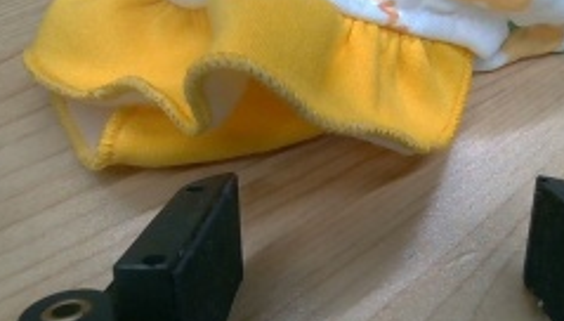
> Is point (x=140, y=48) in excess of 20 centimeters from the lens?
no
> checking depth order, point (x=239, y=79) or point (x=105, y=76) nearer the camera?
point (x=239, y=79)
> Taking 9 centimeters as the threshold, is point (x=340, y=213) beyond it from the camera?
yes
> What depth does the camera see point (x=267, y=201) at, in centimeters?
~11.6 centimeters
> Camera-to-point (x=513, y=8) range, in centimeters?
~11.1 centimeters
> What depth would a depth sensor at the camera report for point (x=336, y=128), in centimeters?
~8.8 centimeters
